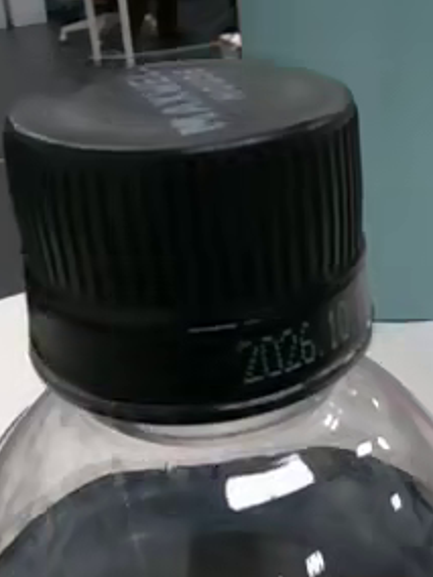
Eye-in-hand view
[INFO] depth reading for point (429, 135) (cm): 33.8
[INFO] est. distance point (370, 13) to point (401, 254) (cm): 10.9
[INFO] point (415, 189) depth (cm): 35.0
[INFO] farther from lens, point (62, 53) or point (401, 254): point (62, 53)
